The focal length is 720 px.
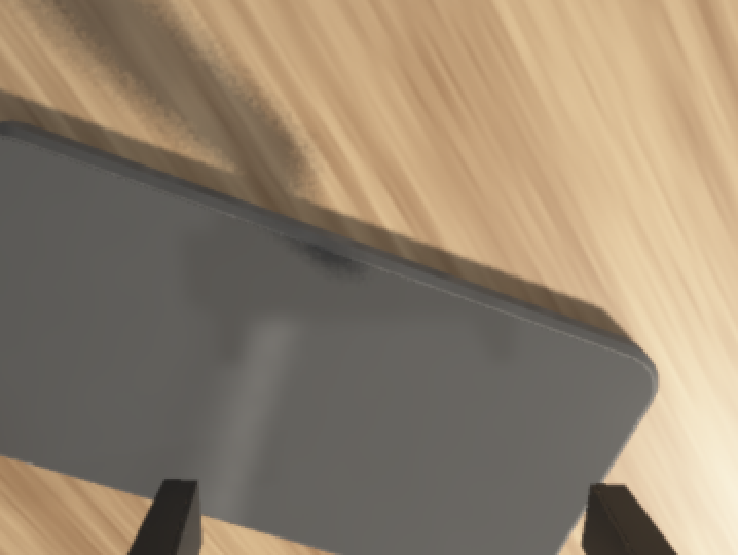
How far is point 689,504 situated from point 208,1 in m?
0.150

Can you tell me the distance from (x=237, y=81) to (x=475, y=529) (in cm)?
10.7

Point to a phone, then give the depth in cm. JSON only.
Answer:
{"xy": [264, 366], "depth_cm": 14.2}

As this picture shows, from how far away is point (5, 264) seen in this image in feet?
0.432

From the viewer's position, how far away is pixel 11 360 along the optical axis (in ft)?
0.454

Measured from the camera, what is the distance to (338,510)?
0.156m

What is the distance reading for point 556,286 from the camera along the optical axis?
14.9cm

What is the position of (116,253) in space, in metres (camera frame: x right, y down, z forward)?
(-0.048, -0.004, 0.132)

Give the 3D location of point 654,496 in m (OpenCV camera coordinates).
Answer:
(0.065, 0.050, 0.169)

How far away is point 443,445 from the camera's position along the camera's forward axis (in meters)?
0.151

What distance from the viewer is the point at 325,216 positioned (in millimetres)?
141

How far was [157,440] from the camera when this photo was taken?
0.482ft

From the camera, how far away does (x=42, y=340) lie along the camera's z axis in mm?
137
